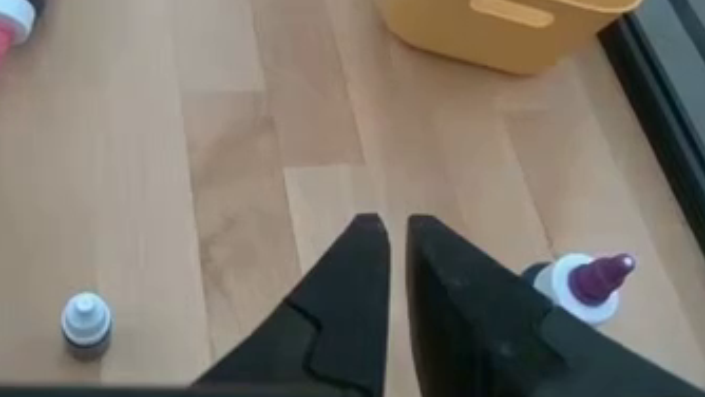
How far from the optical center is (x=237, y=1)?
0.40 meters

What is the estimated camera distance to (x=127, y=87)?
0.35m

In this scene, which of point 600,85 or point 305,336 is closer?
point 305,336

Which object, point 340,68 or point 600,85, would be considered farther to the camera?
point 600,85

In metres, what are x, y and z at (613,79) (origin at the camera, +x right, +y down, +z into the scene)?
(0.173, -0.080, 0.464)

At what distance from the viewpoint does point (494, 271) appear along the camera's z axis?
85mm

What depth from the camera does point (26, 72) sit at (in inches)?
13.17

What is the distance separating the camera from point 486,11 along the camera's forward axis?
37.5 centimetres

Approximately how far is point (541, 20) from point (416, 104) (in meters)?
0.08

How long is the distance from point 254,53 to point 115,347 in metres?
0.18

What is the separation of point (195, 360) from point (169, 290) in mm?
33

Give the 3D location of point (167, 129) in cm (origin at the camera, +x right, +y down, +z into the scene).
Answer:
(-9.5, -3.5, 34.4)

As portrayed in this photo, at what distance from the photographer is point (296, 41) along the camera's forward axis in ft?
1.30

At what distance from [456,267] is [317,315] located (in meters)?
0.02

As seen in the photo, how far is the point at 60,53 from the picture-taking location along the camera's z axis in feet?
1.13

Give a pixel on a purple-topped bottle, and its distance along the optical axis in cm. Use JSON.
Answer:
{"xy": [587, 281], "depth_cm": 26.0}

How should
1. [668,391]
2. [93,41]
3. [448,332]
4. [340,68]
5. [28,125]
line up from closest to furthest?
1. [668,391]
2. [448,332]
3. [28,125]
4. [93,41]
5. [340,68]

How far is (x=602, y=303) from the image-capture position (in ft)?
0.87
